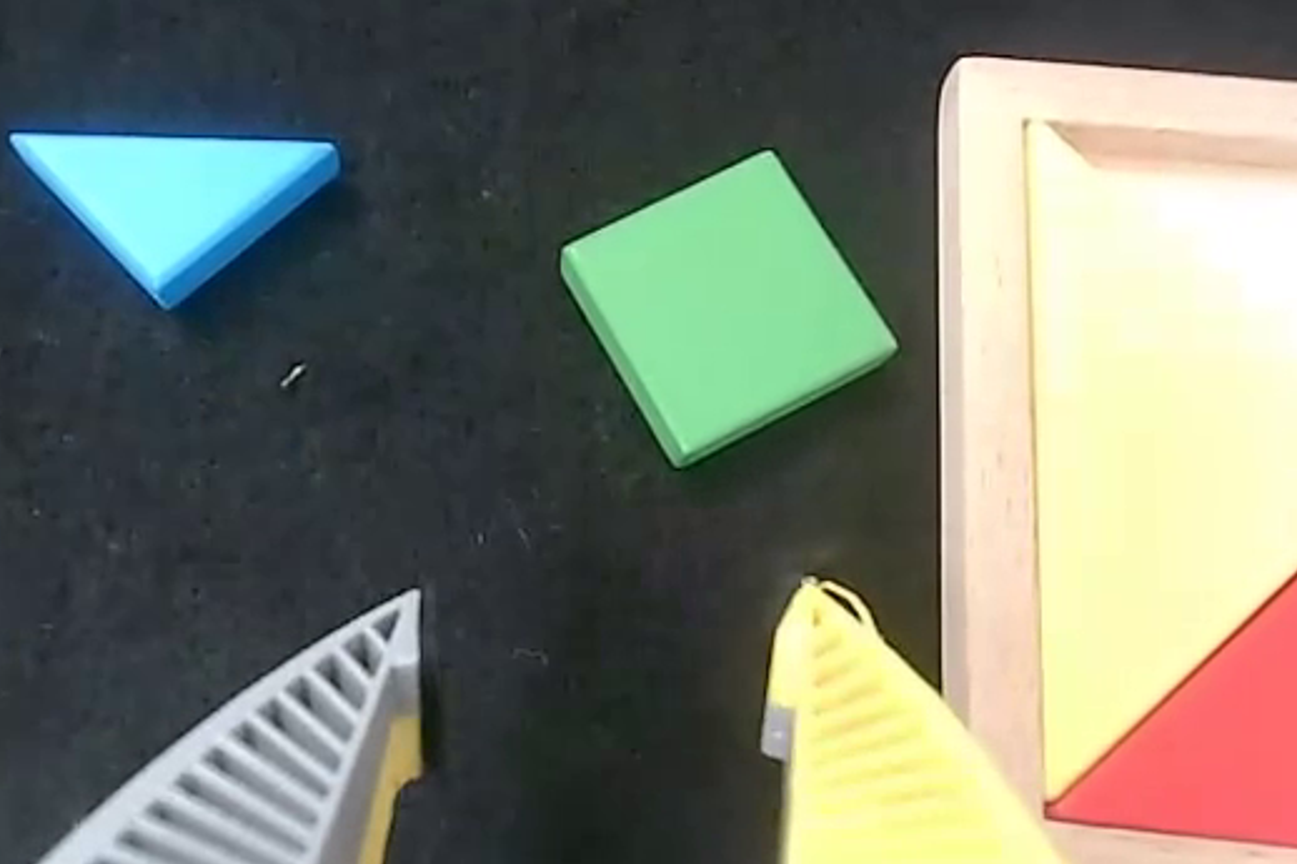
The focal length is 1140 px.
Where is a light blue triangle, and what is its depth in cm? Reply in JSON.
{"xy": [171, 194], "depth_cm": 16.4}
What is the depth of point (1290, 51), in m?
0.179
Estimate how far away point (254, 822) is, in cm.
9.5
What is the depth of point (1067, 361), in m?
0.163
